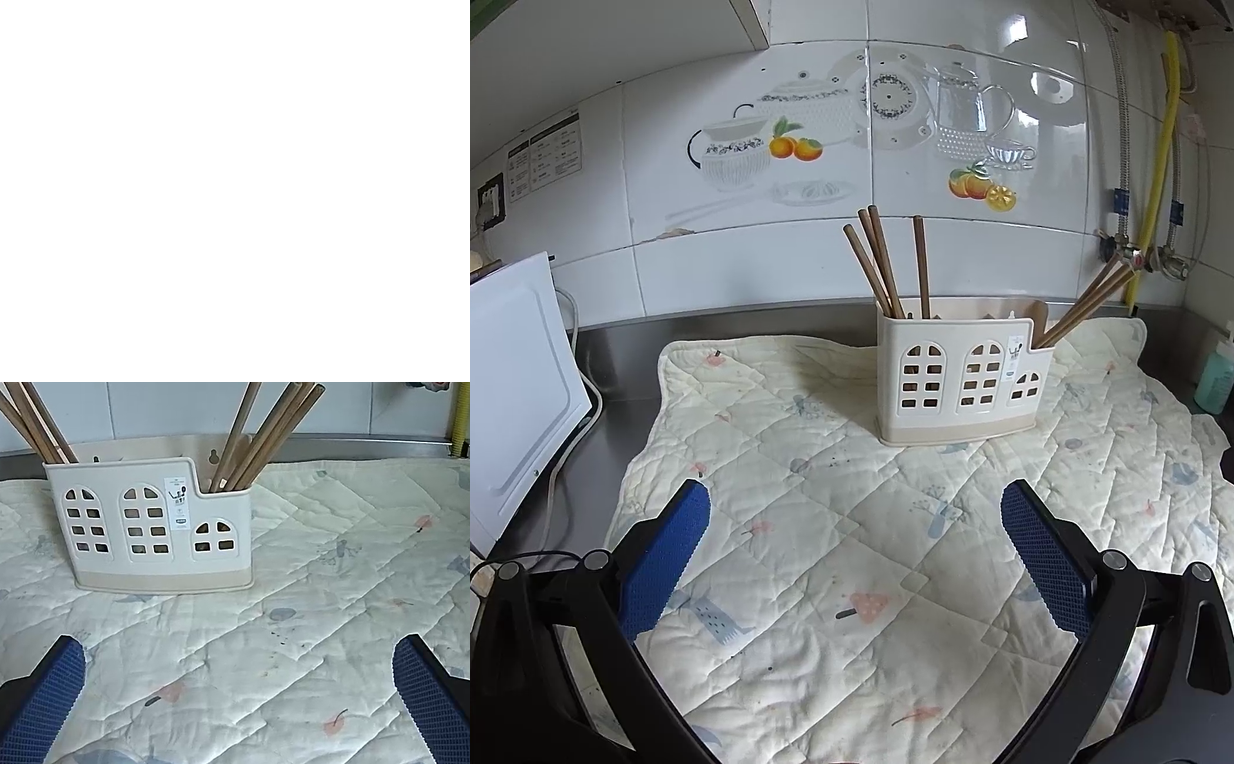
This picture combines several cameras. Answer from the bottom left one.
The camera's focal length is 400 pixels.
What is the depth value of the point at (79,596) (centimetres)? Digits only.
39.7
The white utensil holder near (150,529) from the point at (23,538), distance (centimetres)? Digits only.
25.8
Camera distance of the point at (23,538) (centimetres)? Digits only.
49.9
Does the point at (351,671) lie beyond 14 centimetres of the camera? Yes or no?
yes
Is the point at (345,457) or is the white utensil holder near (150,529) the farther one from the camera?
point at (345,457)
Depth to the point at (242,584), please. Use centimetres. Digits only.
40.0
